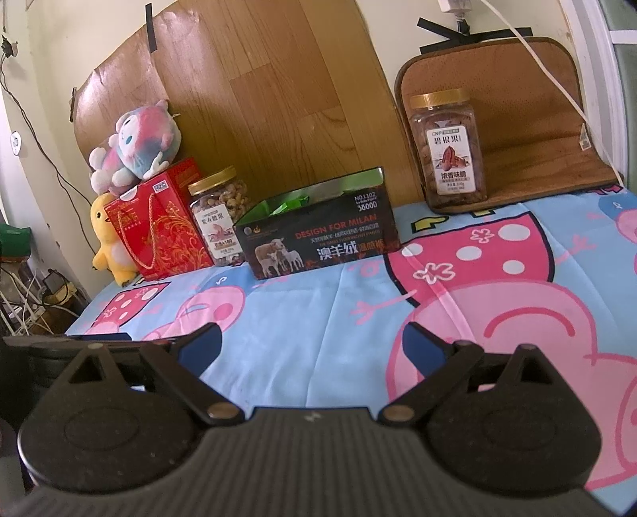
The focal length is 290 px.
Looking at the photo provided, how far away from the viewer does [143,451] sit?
0.039 m

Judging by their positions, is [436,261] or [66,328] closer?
[436,261]

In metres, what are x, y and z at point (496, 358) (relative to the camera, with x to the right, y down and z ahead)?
(0.059, 0.033, 0.077)

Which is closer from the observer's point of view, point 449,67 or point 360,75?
point 449,67

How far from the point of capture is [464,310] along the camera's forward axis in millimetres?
222

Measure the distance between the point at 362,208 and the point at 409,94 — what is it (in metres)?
0.247

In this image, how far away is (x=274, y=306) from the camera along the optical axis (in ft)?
1.096

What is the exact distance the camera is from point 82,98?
20.53 inches

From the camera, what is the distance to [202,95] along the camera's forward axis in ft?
1.617

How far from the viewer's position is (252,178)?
567 mm

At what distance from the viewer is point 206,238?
482 mm

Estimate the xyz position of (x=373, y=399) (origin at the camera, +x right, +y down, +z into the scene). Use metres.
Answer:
(0.044, 0.101, 0.187)

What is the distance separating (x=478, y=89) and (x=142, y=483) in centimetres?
54.9

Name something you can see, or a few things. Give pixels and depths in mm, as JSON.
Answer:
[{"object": "pecan jar", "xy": [447, 151], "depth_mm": 358}]

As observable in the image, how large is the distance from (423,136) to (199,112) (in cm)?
42.1

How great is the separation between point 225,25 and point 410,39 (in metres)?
0.326

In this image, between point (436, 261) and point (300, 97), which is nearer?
point (436, 261)

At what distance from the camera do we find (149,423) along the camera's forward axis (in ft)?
0.153
